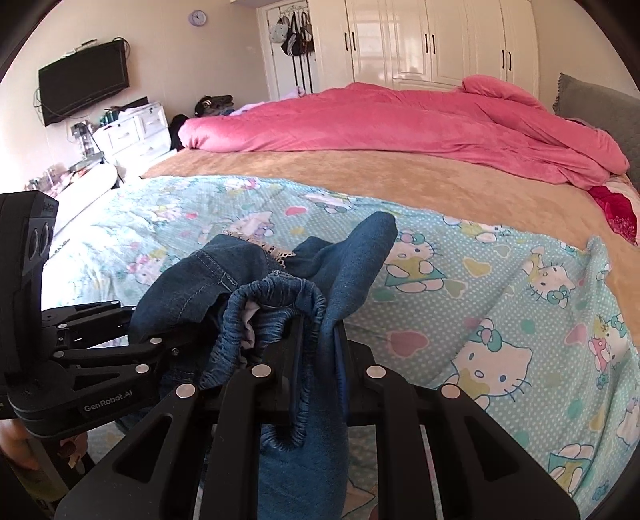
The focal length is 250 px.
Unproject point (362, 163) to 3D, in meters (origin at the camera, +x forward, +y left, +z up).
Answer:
(0.524, -0.104, 0.228)

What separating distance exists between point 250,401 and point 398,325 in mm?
182

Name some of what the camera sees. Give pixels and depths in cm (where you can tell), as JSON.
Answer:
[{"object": "wall-mounted television", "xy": [83, 84]}, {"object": "white dresser", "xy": [132, 132], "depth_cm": 112.2}, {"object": "gathered elastic waistband", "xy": [279, 295], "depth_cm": 12.4}]

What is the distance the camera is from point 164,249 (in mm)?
353

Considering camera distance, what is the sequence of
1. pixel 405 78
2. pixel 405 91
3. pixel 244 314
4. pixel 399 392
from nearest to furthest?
pixel 399 392 < pixel 244 314 < pixel 405 91 < pixel 405 78

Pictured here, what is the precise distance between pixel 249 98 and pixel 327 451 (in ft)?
11.092

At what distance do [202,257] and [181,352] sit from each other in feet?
0.220

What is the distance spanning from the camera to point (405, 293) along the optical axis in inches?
9.47

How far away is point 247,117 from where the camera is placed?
0.731 metres

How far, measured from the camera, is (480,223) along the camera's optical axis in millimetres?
317

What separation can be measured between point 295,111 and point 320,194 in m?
0.478

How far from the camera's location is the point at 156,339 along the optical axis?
0.352 feet

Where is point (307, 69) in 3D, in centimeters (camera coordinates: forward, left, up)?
(245.9, 12.3, 252.5)

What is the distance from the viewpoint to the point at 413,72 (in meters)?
1.723

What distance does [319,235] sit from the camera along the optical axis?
0.326 m

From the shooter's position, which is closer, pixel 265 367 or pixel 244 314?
pixel 265 367

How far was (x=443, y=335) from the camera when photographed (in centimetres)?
19.9

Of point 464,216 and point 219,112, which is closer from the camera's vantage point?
point 464,216
